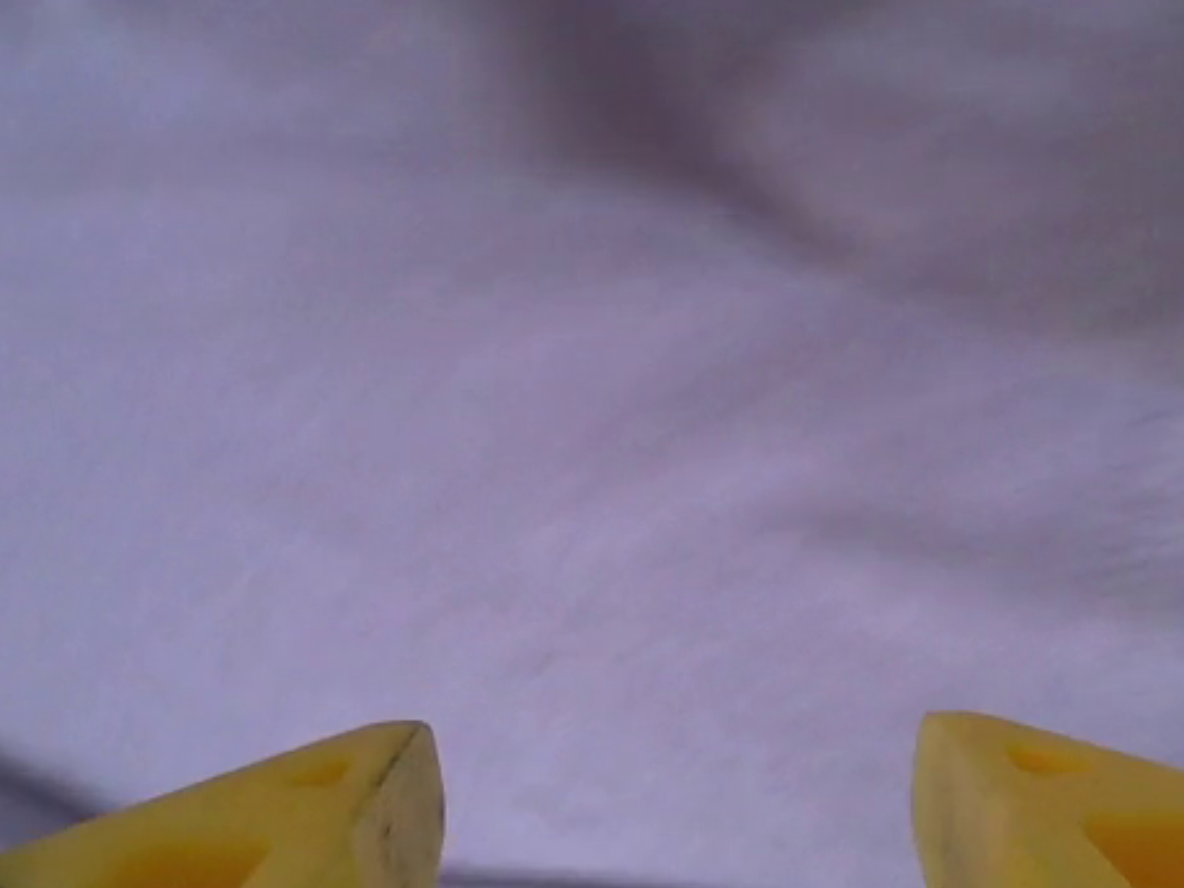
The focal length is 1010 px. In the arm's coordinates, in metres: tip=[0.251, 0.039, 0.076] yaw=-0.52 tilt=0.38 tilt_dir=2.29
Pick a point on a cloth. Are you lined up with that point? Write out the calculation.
Cloth: pixel (653, 277)
Where the gripper would land: (825, 484)
Error right in the picture ~ -0.027 m
Error up in the picture ~ 0.031 m
Picture right, in the arm's axes = (cos(yaw), sin(yaw)) = (cos(-0.52), sin(-0.52)) = (0.868, -0.497)
Picture up, in the arm's axes = (-sin(yaw), cos(yaw)) = (0.497, 0.868)
Move = error right * picture right + error up * picture up = -0.027 * (0.868, -0.497) + 0.031 * (0.497, 0.868) = (-0.008, 0.040) m
Target = tip + move = (0.251, 0.039) + (-0.008, 0.040) = (0.243, 0.079) m
Length of the move = sqrt((-0.008)**2 + 0.040**2) = 0.041 m
Lined up (within 0.02 m)? 0.041 >= 0.02, so no
